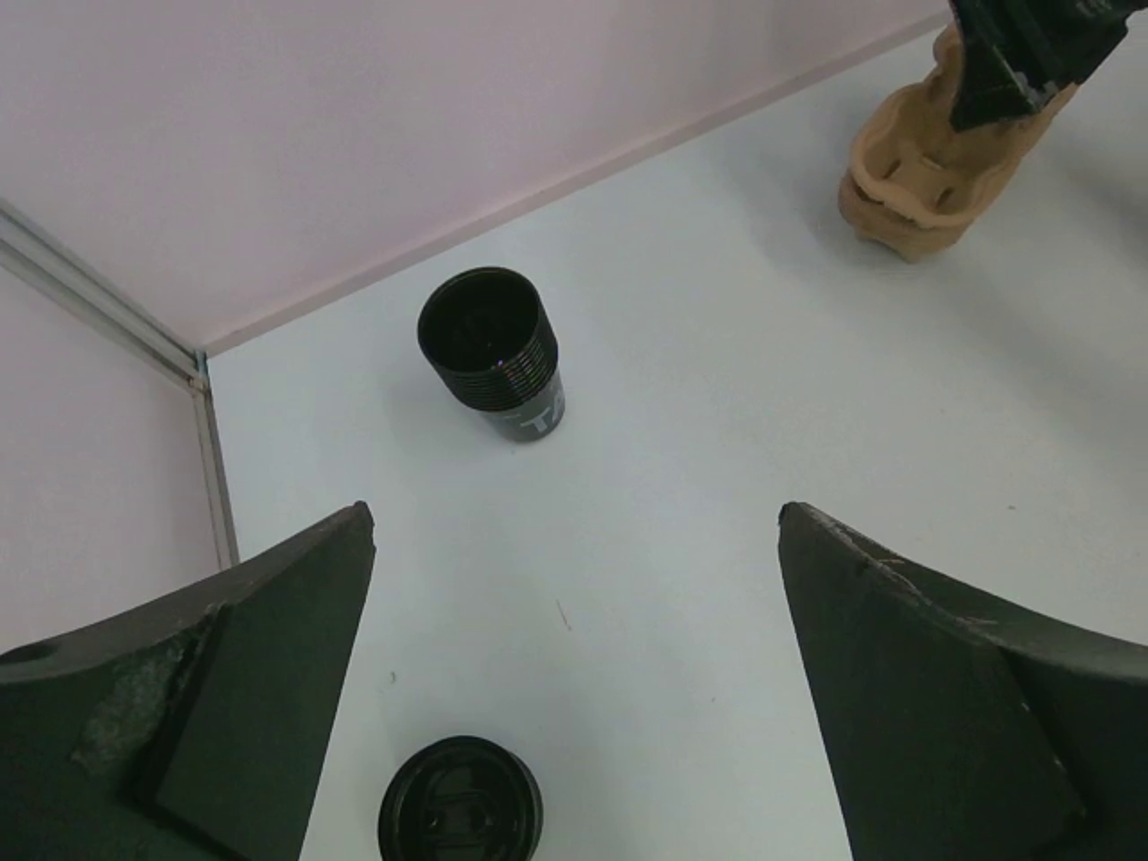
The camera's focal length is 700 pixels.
Input: The dark coffee cup width in meters?
Output: 0.082 metres
Input: Which has the larger distance to the camera, the black lid at (463, 799) or the brown pulp cup carrier?
Output: the brown pulp cup carrier
Input: Report the point-to-point distance between the black lid at (463, 799) and the dark coffee cup at (488, 339). Report lengths in meters.
Output: 0.319 metres
